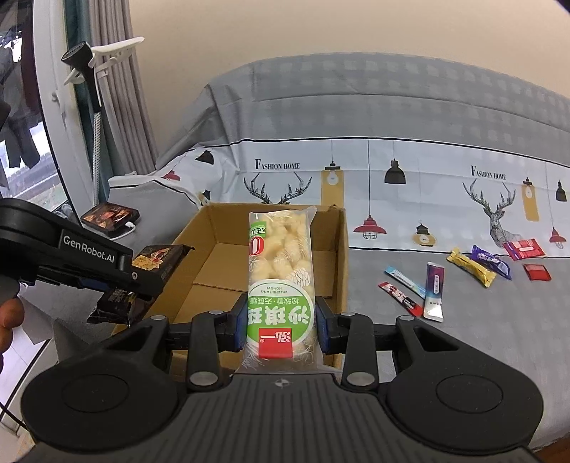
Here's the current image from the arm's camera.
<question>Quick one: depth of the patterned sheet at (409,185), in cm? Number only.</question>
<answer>61.2</answer>
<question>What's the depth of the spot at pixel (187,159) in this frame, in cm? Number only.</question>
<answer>70.0</answer>
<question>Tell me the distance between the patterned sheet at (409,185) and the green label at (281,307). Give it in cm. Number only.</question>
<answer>60.6</answer>
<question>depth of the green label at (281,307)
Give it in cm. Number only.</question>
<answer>12.5</answer>
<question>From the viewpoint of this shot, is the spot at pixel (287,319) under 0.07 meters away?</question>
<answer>nope</answer>
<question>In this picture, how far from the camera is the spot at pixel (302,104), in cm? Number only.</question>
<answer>66.1</answer>
